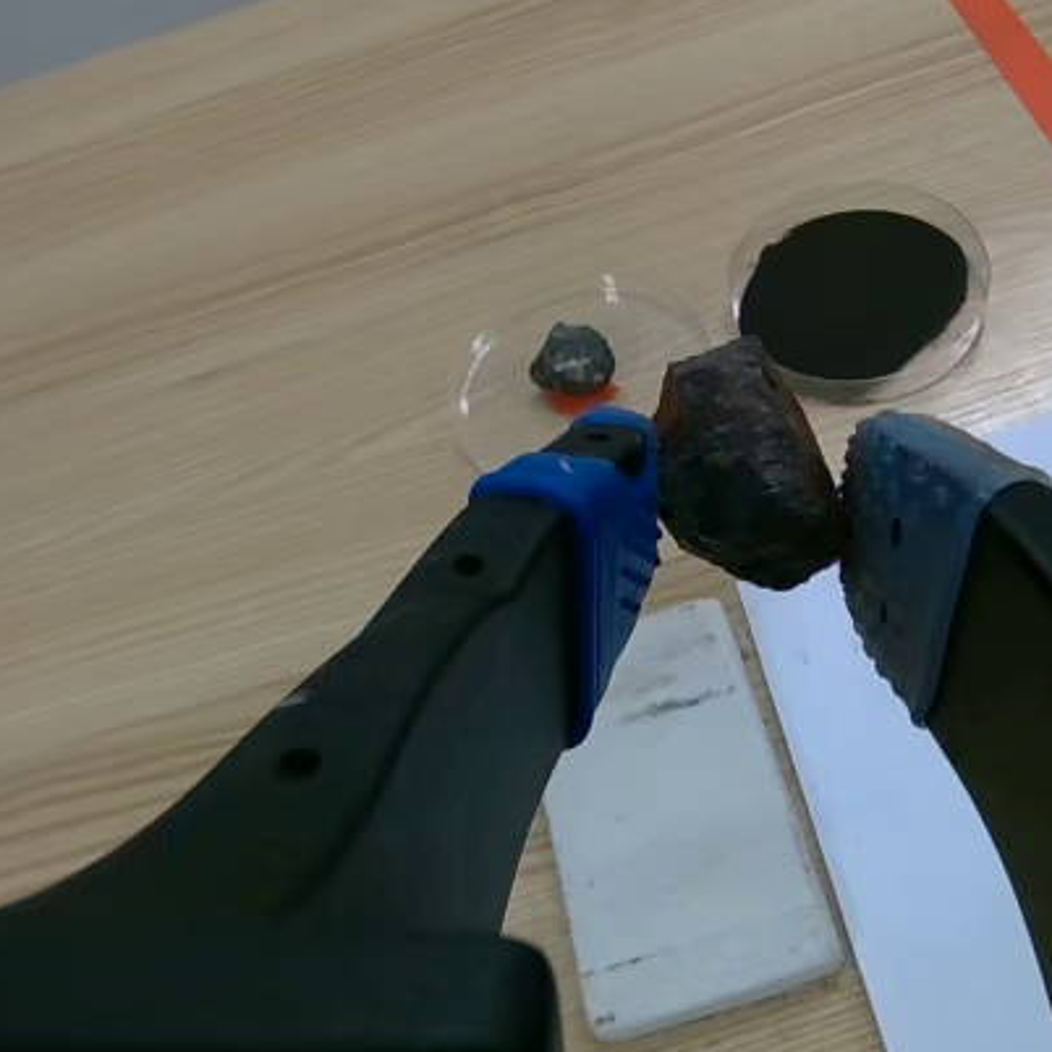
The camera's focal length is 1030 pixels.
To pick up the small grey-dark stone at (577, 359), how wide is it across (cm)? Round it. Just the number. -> 3
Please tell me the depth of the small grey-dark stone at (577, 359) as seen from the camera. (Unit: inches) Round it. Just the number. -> 14
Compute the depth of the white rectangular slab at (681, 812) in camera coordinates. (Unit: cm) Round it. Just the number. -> 26
